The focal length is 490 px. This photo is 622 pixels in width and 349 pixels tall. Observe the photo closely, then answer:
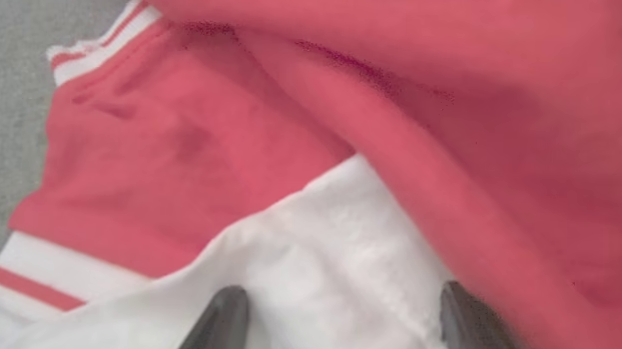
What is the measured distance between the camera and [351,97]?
0.106 m

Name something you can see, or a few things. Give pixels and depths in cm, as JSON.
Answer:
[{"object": "white fabric", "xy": [322, 275], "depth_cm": 10.0}]

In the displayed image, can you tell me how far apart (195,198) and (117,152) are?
2.3cm

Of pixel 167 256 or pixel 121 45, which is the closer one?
pixel 167 256

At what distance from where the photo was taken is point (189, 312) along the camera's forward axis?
0.101 m

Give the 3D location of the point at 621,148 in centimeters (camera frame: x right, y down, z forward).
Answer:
(5.6, -0.5, 8.6)

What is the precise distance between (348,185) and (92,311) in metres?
0.061

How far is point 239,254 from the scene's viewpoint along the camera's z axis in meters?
0.105

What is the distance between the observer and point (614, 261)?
0.090 meters

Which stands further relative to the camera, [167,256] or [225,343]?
[167,256]

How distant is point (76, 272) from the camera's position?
0.110 meters

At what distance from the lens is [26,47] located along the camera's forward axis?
0.169 m

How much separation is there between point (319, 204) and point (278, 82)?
1.28 inches

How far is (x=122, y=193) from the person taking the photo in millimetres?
115

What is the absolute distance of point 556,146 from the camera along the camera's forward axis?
92mm

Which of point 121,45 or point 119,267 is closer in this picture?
point 119,267

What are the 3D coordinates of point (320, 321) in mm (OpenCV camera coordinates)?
(2, 29, 95)

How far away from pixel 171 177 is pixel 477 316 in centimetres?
7.5
